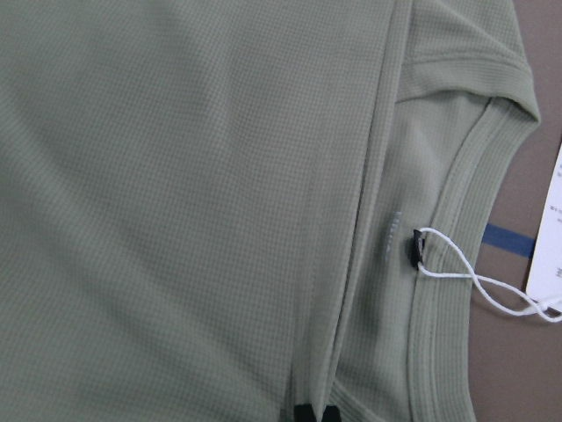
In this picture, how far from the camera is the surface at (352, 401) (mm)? 163 millimetres
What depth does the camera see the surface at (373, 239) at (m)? 0.179 metres
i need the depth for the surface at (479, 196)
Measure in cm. 18.9 centimetres
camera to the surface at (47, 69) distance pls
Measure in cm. 18.2 centimetres
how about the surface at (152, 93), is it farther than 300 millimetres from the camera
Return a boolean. false
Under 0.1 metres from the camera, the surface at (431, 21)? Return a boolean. false
